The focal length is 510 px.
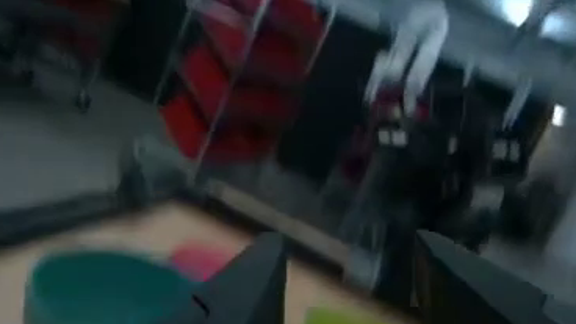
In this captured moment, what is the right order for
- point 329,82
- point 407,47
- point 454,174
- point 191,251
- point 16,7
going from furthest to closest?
point 329,82, point 16,7, point 407,47, point 454,174, point 191,251

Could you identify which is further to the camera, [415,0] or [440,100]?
[415,0]

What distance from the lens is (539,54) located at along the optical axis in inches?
164.42

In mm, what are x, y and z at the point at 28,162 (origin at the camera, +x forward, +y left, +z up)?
(2711, 1363, -1)

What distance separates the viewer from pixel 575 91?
13.665 ft

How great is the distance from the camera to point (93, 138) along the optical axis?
354.2cm

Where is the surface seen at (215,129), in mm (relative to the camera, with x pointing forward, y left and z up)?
(3151, 446, 201)

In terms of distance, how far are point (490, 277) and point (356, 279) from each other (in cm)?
71.7

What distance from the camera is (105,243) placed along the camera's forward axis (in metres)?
0.590

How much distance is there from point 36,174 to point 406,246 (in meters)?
2.364

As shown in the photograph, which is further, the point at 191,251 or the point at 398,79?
the point at 398,79

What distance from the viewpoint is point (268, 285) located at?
3.14 inches

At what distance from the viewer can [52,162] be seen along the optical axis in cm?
285.4

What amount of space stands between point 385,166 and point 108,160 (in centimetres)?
292.4

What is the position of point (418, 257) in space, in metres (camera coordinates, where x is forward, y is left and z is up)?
(0.099, -0.026, -0.019)

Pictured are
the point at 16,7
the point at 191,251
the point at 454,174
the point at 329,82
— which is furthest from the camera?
the point at 329,82

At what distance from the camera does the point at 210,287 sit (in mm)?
77

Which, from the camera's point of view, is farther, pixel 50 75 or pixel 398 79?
pixel 50 75

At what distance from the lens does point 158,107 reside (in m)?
3.397

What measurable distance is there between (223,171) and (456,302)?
345.0 centimetres

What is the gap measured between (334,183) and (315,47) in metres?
1.074

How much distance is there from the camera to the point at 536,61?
4.188 metres

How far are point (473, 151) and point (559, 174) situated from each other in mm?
4190
